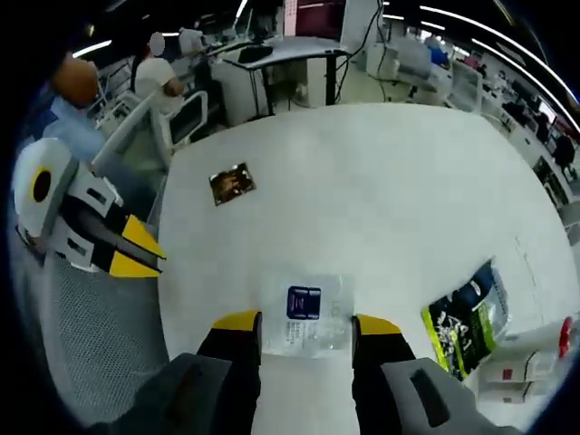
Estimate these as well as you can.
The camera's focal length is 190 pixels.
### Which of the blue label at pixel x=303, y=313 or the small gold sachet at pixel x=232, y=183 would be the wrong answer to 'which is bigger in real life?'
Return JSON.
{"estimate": "the blue label"}

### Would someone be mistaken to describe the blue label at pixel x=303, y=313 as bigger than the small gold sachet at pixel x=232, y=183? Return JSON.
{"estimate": "yes"}

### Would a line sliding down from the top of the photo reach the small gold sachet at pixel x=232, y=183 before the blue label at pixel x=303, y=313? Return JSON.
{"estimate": "yes"}

